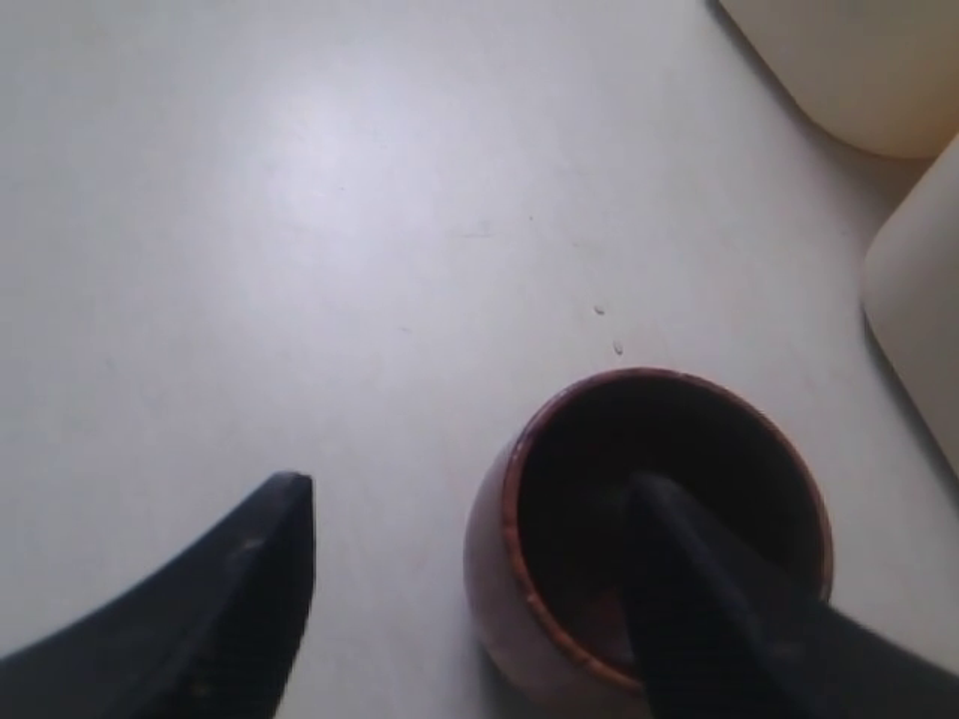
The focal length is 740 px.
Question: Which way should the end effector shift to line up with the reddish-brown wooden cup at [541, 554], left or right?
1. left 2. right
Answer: 2

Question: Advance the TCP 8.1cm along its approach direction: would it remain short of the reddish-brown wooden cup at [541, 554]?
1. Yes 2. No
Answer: 2

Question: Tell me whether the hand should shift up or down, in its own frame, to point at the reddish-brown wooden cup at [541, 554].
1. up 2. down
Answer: 2

